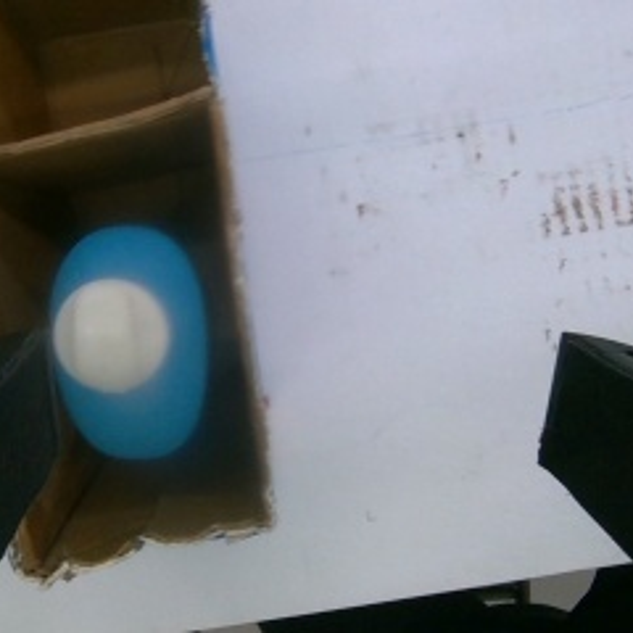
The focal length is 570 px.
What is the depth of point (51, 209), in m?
0.303
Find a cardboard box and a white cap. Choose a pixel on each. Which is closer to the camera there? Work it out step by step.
Cardboard box: pixel (67, 104), depth ≈ 34.2 cm
White cap: pixel (109, 323), depth ≈ 15.8 cm
Depths: 15.8 < 34.2
Closer to the camera: white cap
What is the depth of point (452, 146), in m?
0.352
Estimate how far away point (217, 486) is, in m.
0.248
